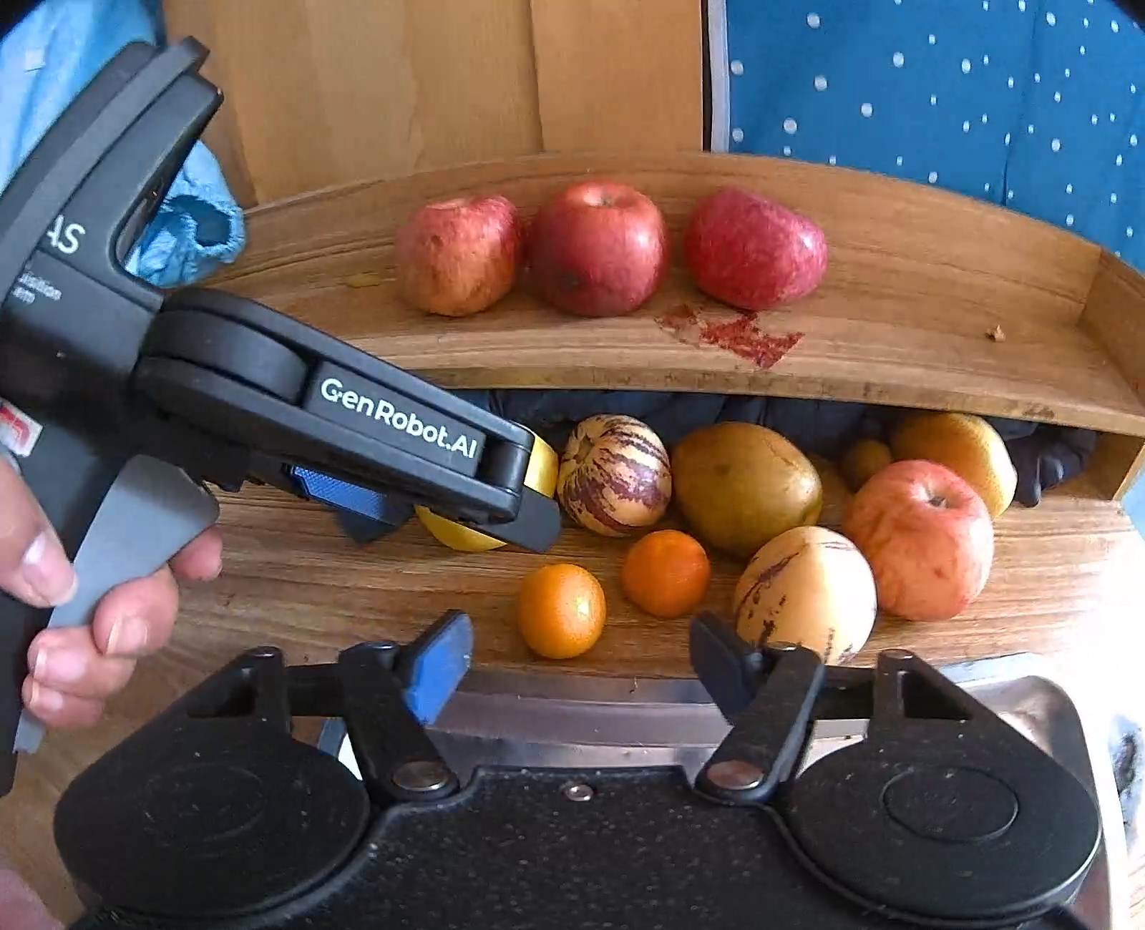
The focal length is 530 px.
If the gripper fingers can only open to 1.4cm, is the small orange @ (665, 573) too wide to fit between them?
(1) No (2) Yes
2
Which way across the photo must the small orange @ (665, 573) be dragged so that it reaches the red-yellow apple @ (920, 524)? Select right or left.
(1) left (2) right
2
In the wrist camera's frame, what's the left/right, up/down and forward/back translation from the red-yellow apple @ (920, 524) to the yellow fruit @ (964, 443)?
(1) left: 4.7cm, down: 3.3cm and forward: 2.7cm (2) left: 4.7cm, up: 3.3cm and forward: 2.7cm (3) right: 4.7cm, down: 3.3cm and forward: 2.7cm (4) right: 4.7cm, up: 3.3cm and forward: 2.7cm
4
